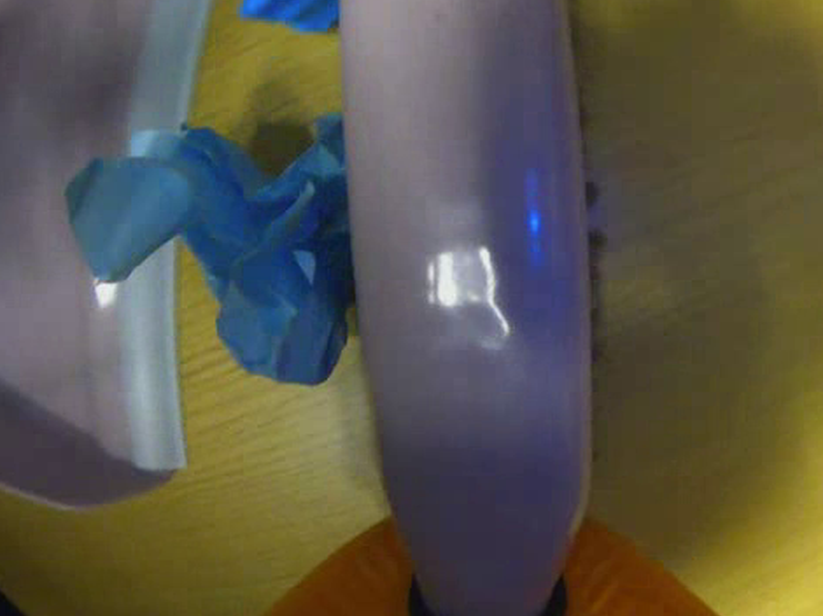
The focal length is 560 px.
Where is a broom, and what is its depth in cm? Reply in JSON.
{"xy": [468, 214], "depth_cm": 7.4}
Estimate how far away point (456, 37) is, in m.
0.07
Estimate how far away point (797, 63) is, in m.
0.11
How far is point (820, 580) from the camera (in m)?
0.13
